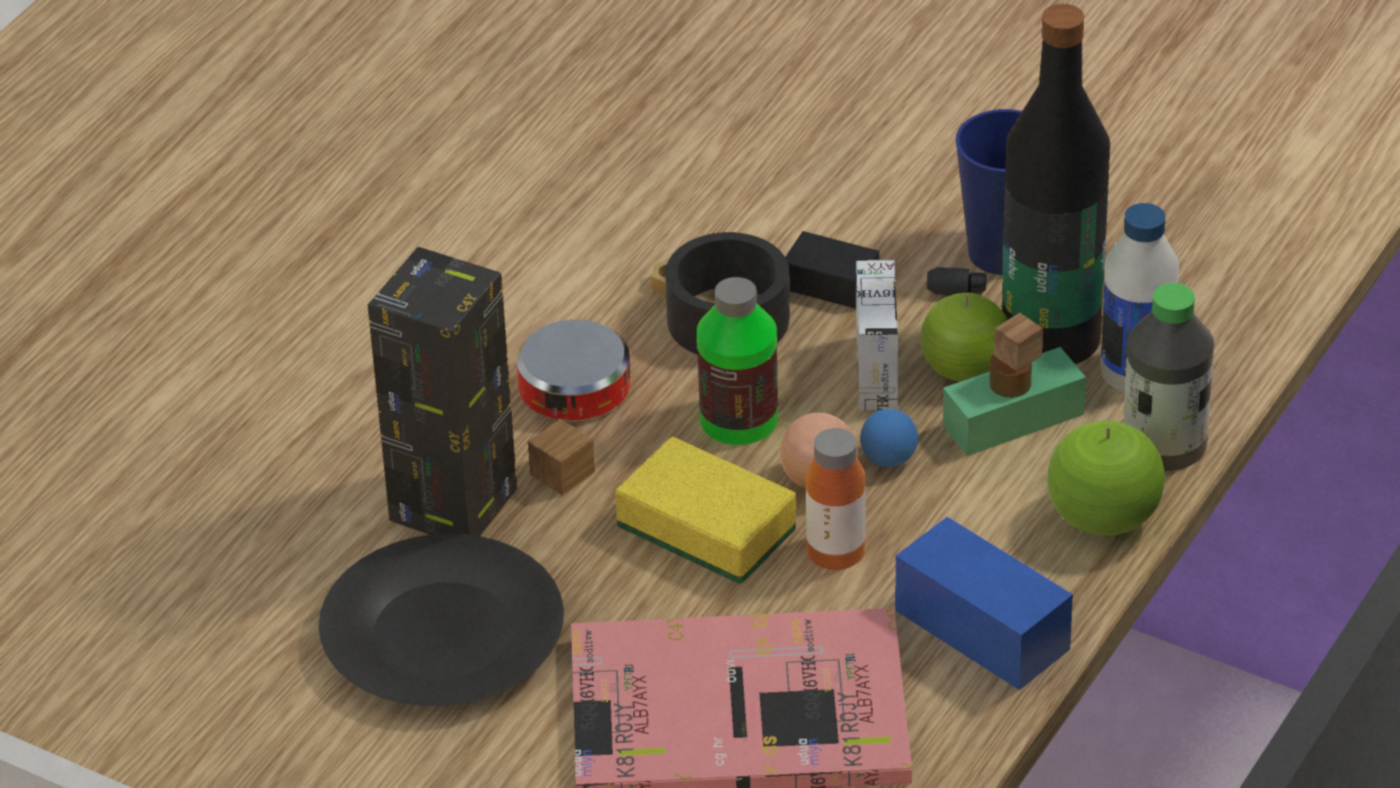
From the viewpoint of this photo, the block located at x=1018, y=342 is 3.11 meters away.
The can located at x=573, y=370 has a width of 0.08 meters.
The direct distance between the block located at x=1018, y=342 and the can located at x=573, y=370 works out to 0.33 meters.
